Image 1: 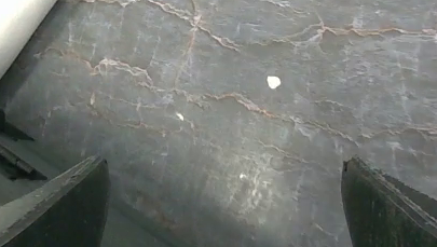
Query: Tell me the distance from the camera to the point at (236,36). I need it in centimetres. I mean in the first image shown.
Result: Approx. 24.5 cm.
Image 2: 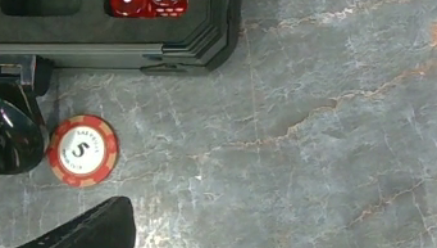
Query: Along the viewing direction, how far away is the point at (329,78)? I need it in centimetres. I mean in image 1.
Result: Approx. 22.5 cm.
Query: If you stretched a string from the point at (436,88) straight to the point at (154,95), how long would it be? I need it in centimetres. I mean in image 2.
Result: Approx. 15.3 cm.
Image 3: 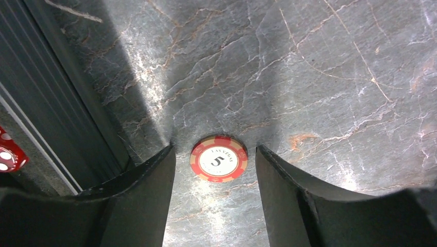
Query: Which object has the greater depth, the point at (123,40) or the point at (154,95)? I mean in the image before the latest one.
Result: The point at (154,95).
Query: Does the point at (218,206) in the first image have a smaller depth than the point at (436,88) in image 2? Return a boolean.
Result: True
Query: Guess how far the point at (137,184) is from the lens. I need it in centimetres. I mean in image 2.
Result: Approx. 31.1 cm.
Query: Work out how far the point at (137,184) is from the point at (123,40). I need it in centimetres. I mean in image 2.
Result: Approx. 8.4 cm.
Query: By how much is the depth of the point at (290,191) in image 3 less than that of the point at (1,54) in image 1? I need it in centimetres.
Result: 20.3 cm.
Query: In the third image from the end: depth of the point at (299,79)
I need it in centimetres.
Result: Approx. 23.0 cm.
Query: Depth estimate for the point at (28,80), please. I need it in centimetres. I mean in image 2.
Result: Approx. 27.9 cm.
